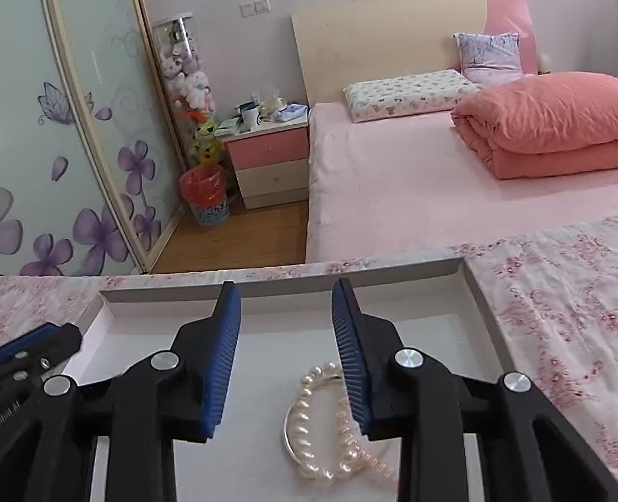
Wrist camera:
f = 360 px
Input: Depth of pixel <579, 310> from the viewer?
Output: Approx. 8.9 inches
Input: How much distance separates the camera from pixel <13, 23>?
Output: Approx. 31.3 inches
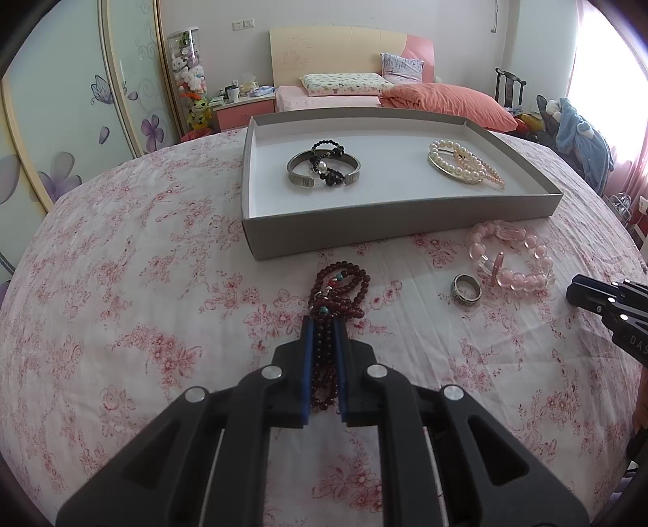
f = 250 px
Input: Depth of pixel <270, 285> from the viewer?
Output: Approx. 5.7 inches
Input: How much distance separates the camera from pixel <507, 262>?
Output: Approx. 6.1 inches
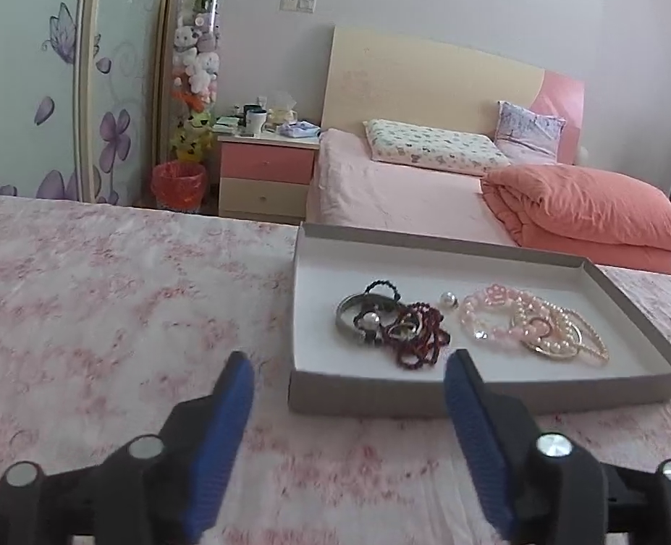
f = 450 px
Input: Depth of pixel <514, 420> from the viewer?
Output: Approx. 3.2 inches
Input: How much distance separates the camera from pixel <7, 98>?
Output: Approx. 34.7 inches
